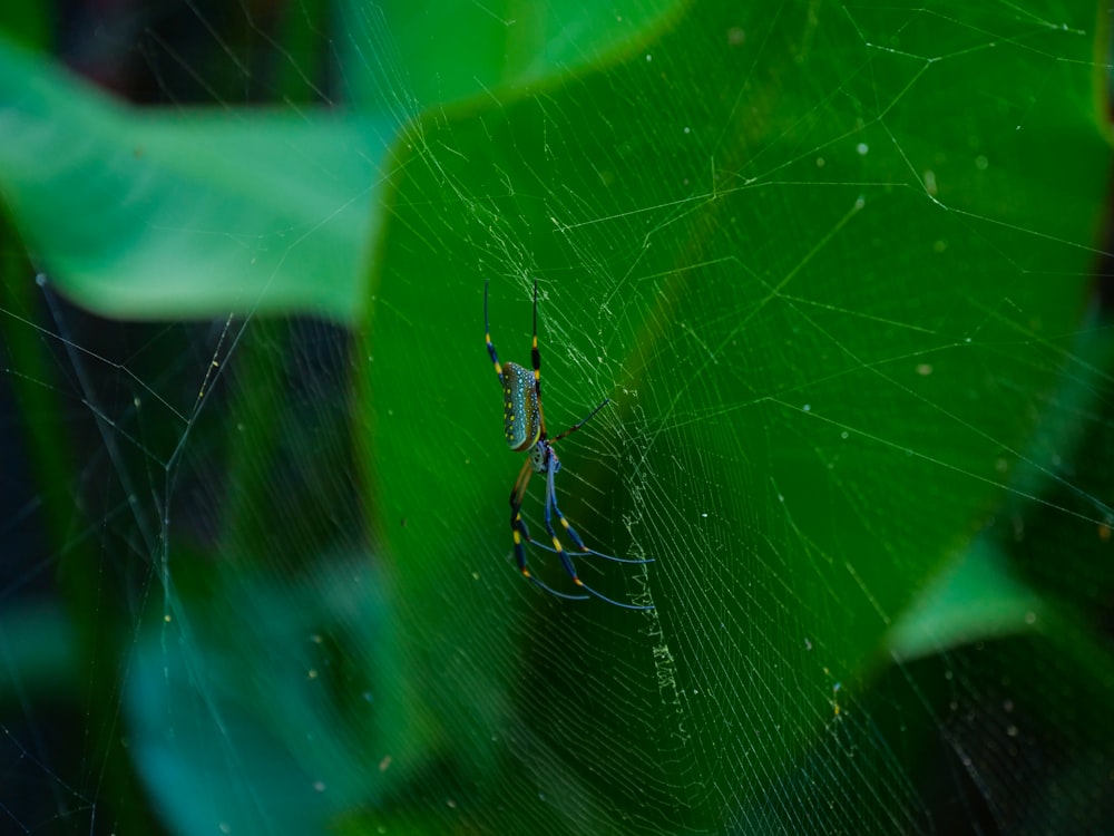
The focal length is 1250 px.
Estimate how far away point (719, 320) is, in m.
0.305
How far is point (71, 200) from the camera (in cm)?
35.8
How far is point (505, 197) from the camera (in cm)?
29.5
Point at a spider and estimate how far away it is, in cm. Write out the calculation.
Position in the image: (539, 458)
Edges: (488, 282), (573, 599)
Size in pixels = √((573 - 488)² + (599 - 282)²) = 328 px
Real size ≈ 8.5 cm
Distance from the camera = focal length · real size / size in pixels = 1250 · 8.5 / 328 = 32.4 cm
